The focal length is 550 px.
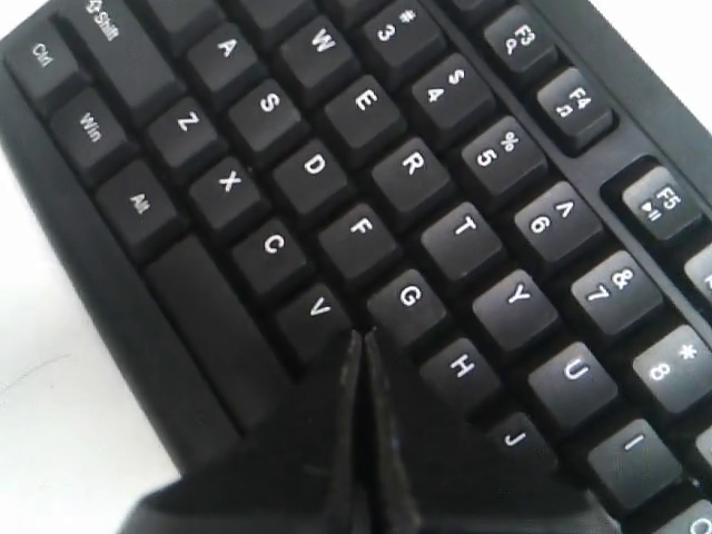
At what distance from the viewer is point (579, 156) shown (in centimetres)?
12.4

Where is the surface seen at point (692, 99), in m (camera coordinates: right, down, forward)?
(0.087, -0.037, 0.143)

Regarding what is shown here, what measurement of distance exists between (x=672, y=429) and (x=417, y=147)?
80 millimetres

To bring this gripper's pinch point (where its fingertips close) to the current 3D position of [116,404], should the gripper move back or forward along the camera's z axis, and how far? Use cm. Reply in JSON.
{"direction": "forward", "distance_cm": 3.2}

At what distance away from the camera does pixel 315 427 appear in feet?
0.25

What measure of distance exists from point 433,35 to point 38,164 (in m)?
0.11

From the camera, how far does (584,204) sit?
0.12m

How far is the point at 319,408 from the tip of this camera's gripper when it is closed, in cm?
4.1

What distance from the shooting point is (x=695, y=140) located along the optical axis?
4.79 inches

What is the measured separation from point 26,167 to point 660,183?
157 mm

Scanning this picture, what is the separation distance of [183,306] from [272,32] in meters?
0.07

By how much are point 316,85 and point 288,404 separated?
8.0 centimetres

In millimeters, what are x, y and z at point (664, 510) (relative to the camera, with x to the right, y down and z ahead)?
(63, 54, 112)

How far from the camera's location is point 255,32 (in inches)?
5.38

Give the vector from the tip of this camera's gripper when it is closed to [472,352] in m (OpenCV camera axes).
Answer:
(0.024, -0.010, 0.001)

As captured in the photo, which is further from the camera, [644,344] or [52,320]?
[52,320]

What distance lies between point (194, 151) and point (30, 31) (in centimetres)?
6.0

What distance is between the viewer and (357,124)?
0.13 metres

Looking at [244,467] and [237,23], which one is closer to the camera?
[244,467]

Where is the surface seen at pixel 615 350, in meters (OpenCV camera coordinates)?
(0.055, 0.023, 0.117)

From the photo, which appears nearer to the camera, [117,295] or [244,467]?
[244,467]

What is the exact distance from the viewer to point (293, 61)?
134 mm

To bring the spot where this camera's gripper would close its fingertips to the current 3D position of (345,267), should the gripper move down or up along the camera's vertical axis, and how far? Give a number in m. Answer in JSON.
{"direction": "up", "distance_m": 0.028}

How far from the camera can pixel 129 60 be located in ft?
0.46

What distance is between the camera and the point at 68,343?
15.5cm

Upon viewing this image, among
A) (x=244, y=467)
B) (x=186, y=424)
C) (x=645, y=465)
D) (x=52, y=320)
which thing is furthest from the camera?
(x=52, y=320)

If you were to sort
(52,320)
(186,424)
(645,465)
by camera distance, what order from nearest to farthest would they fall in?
(645,465) < (186,424) < (52,320)
